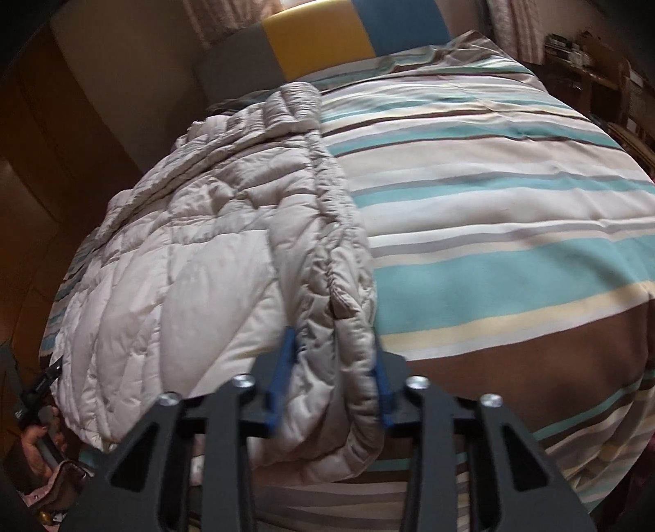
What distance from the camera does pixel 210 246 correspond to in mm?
168

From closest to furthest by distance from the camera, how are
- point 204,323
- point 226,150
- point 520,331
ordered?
point 520,331 < point 204,323 < point 226,150

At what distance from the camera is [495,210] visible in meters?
0.147

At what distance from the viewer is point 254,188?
0.207m

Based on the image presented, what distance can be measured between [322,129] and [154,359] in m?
0.348

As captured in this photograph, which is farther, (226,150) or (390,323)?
(226,150)

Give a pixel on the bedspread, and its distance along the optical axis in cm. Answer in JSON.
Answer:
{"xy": [491, 205], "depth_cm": 15.1}

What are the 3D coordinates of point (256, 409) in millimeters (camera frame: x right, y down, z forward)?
(-22, 42, 67)

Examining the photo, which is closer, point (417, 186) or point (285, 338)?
point (285, 338)

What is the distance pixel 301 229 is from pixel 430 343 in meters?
0.096

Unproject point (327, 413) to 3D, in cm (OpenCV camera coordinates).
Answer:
(0.0, 5.6, 8.9)

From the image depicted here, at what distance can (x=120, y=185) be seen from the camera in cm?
122.1

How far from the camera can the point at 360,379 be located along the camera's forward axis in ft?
0.289

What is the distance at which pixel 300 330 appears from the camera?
11.4 centimetres

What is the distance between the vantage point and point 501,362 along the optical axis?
3.58 inches

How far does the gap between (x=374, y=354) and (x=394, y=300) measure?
43 mm

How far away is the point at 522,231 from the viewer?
0.129m

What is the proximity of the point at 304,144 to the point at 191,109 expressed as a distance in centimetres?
143.1

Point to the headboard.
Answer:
[315,37]
